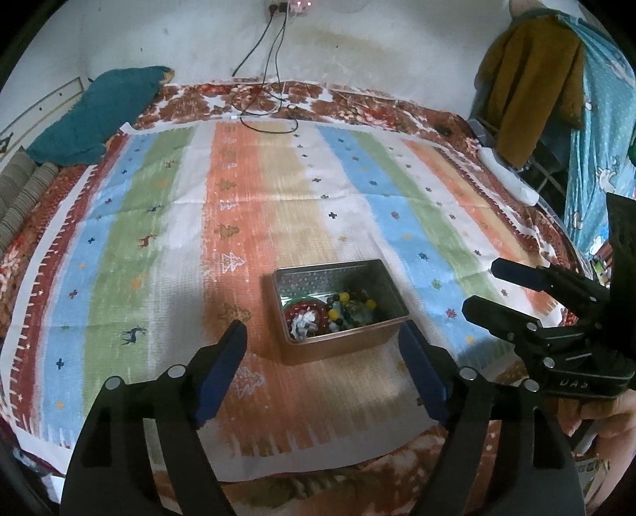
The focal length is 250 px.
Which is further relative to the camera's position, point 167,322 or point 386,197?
point 386,197

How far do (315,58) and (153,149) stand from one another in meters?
0.788

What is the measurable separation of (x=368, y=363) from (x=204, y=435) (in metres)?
0.206

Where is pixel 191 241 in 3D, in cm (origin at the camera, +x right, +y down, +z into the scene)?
(-19.9, -3.1, 33.4)

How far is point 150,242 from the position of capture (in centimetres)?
31.6

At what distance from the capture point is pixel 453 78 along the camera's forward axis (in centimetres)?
91.5

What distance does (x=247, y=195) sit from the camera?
430 millimetres

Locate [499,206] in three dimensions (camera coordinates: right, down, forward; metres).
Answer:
(0.641, -0.202, 0.700)

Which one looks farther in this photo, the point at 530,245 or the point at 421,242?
the point at 530,245

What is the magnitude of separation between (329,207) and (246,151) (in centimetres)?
27.0

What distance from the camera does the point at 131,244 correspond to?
0.304 m

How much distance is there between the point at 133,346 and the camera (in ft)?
0.705

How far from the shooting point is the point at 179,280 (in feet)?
0.950

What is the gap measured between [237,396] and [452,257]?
44.8 centimetres

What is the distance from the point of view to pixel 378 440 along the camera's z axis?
0.683 feet

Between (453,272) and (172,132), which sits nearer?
(453,272)

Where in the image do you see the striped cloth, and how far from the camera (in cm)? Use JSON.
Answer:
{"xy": [158, 238], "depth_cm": 32.4}

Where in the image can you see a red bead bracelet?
(304, 307)

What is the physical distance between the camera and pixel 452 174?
750 millimetres

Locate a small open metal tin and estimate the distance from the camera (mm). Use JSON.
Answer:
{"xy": [342, 305], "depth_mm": 319}
